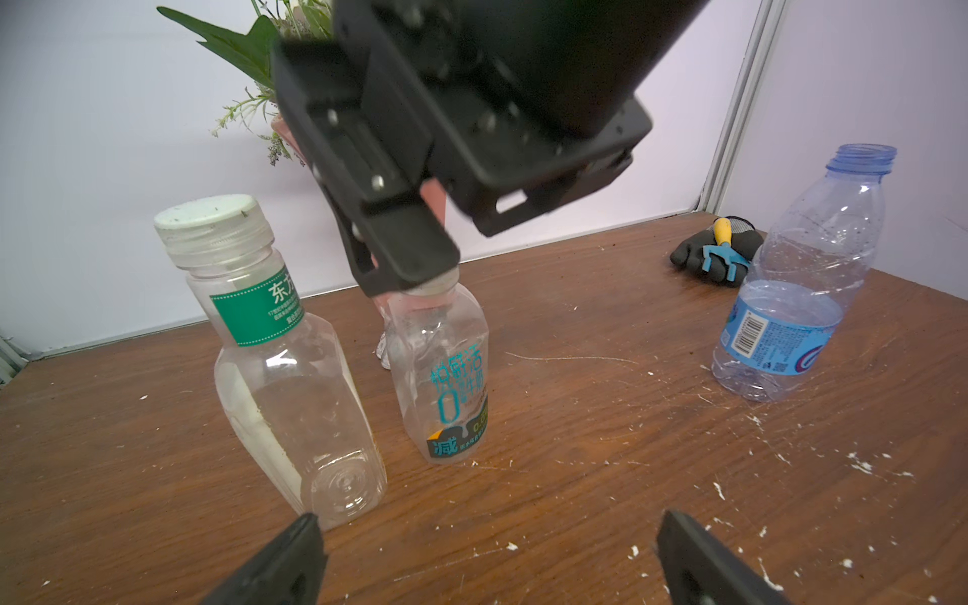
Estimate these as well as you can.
the blue-labelled bottle at 785,314 observed depth (centimeters) = 26.3
farther object (the small rake at 722,247 | the dark-labelled bottle at 446,376) = small rake
the dark-labelled bottle at 446,376 est. width (centimeters) = 6.9
